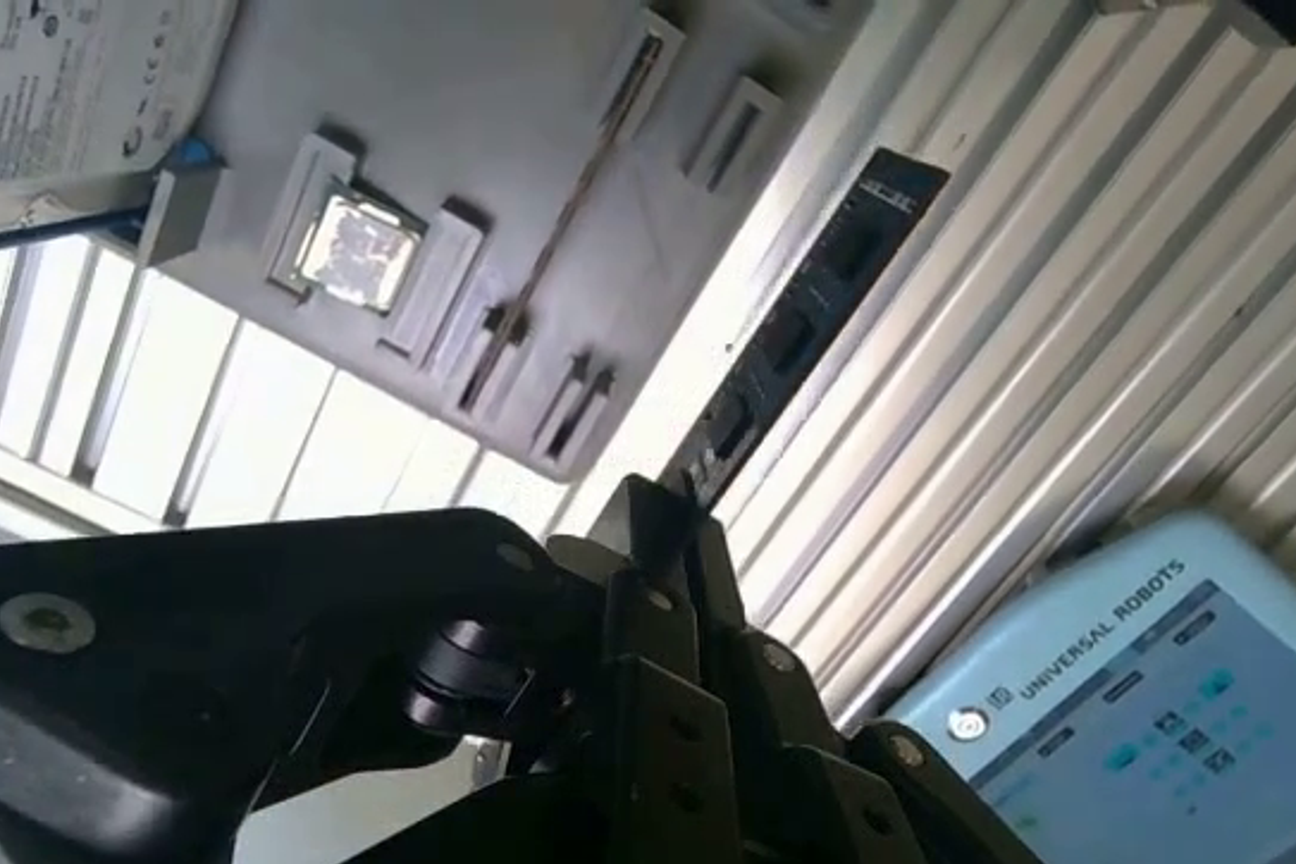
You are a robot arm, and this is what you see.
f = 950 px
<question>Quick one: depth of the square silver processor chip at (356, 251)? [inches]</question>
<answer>12.9 inches</answer>
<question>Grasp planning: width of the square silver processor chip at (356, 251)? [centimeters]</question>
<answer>3.4 centimeters</answer>
